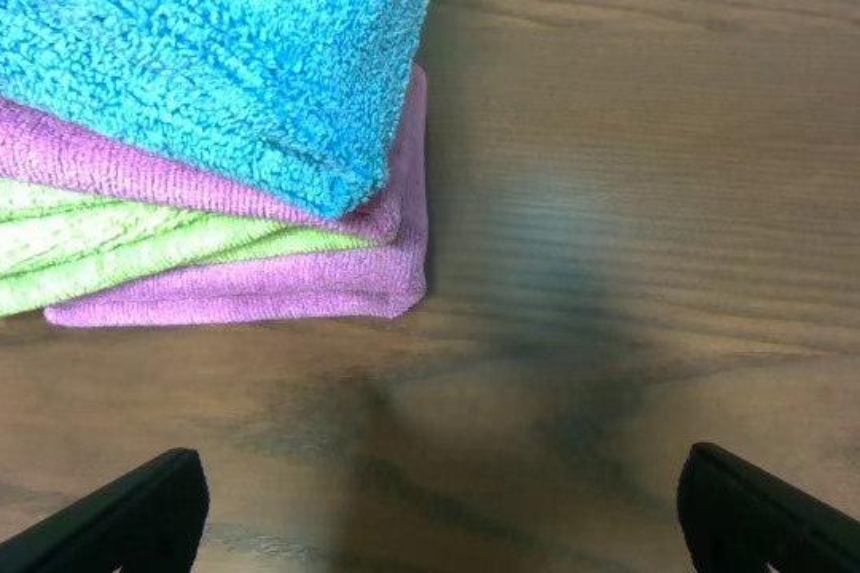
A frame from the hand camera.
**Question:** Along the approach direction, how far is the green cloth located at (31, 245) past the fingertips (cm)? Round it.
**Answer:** 8 cm.

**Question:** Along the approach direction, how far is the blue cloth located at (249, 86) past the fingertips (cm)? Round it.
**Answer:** 4 cm.

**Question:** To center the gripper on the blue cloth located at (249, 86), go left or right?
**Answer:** Left.

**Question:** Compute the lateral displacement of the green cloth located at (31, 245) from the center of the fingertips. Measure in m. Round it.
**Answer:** Left by 0.13 m.

